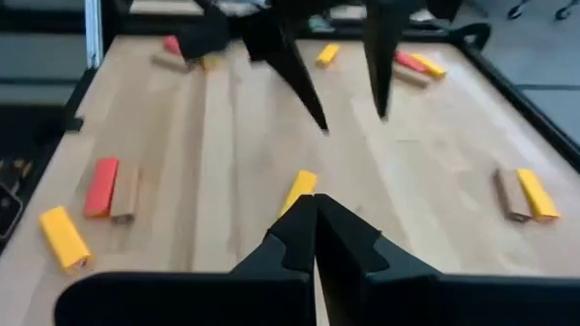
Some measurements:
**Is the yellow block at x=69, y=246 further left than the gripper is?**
Yep.

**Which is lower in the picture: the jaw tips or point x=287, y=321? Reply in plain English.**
In the picture, point x=287, y=321 appears lower than the jaw tips.

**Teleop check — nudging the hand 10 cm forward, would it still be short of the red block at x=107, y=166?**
Yep.

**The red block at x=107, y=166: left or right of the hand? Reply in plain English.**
Horizontally, the red block at x=107, y=166 is offset from the gripper to the left.

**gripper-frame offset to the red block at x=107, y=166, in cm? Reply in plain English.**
In the gripper's own frame, the offset from the fingertips to the red block at x=107, y=166 is 22.1 cm left, 9.4 cm down and 24.8 cm forward.

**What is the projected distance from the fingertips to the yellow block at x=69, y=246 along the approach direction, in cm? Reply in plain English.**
Depth-wise, along the approach, the yellow block at x=69, y=246 lies in front of the fingers by 15.4 cm.

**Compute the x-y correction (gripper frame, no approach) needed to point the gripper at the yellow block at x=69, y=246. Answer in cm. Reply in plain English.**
The in-plane displacement from the gripper axis to the yellow block at x=69, y=246 amounts to 21.7 cm left and 13.7 cm down.

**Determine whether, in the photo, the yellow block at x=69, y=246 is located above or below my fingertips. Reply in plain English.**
The yellow block at x=69, y=246 appears below the fingertips in the photo.

